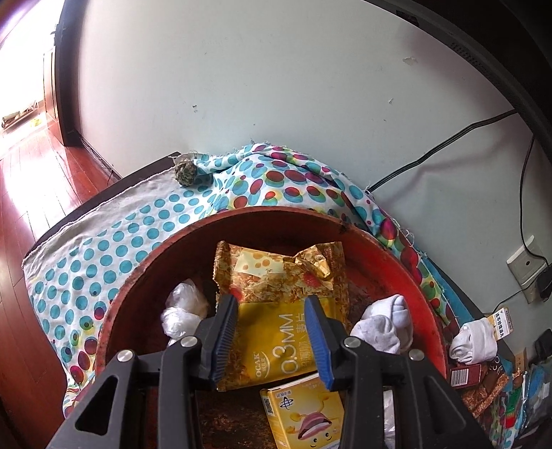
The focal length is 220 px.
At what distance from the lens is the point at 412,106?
0.229 metres

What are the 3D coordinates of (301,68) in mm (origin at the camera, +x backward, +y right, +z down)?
(-277, 41, -242)

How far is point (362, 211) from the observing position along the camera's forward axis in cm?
27.6

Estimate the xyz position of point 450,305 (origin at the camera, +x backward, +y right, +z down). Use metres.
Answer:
(-0.243, 0.274, 0.119)

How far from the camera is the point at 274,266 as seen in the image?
0.518ft

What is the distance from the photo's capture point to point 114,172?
82.9cm

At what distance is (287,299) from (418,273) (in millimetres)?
210

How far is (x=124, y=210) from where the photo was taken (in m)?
0.344

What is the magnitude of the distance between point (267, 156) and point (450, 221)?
1.008 feet

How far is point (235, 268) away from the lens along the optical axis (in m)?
0.160

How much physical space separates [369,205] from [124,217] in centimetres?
40.9

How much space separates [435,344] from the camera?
16.6 cm

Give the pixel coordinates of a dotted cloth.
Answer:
(106, 252)

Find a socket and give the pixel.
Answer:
(524, 266)

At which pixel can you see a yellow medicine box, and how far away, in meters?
(303, 416), 0.099 meters

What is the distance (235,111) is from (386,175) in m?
0.292

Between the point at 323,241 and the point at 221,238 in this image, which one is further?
the point at 323,241

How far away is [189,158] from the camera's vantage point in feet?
1.484

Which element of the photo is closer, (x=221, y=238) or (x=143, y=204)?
(x=221, y=238)

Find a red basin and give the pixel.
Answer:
[381, 252]

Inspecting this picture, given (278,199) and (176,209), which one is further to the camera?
(176,209)

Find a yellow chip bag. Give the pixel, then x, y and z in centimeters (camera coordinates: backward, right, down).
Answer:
[274,277], at (-15.3, -0.1, 3.7)
